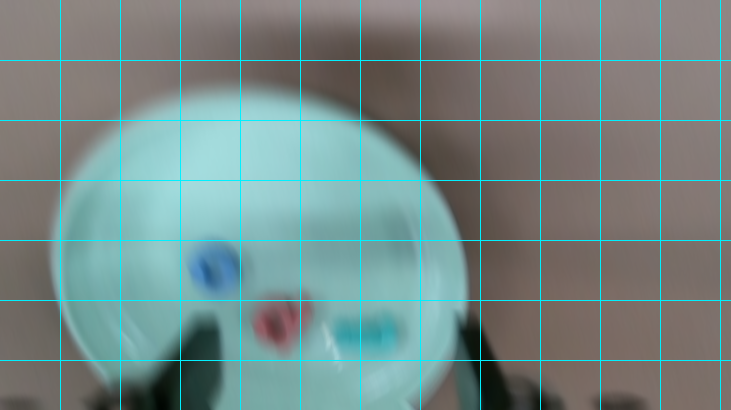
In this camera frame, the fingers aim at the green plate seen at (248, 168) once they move up.
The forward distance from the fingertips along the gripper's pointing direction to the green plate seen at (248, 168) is 8.8 centimeters.
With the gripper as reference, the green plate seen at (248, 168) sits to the left.
